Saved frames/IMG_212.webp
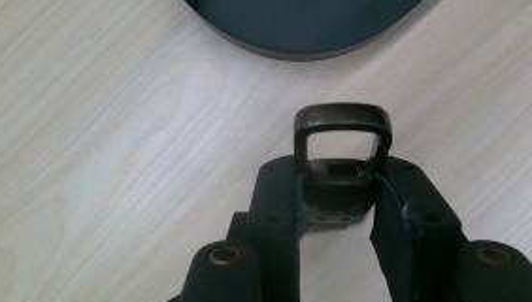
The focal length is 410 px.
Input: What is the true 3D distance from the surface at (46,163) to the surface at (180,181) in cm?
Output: 7.5 cm.
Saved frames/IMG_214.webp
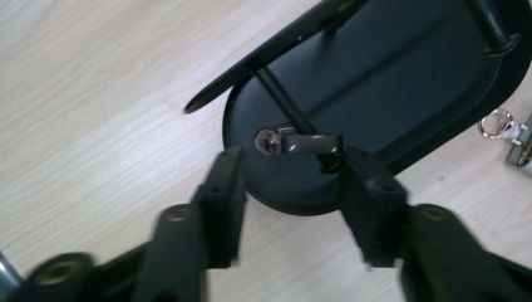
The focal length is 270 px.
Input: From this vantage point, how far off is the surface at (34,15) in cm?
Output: 24.6 cm.
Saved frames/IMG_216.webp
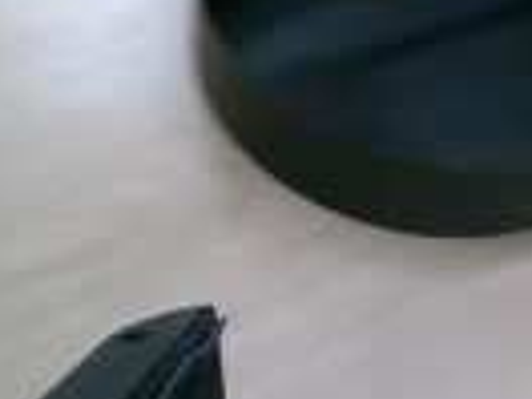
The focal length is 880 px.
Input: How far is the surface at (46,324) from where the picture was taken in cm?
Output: 22.6 cm.
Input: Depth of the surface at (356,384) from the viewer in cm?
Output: 21.7 cm.
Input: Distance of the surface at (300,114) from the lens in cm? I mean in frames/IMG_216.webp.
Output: 23.6 cm.
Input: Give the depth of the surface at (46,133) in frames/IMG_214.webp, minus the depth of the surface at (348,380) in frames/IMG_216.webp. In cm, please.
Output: 3.8 cm.
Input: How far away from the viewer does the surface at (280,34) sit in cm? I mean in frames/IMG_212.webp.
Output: 22.4 cm.
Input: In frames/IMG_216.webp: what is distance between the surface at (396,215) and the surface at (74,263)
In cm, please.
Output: 8.5 cm.
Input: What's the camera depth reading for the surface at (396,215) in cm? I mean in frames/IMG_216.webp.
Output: 24.4 cm.
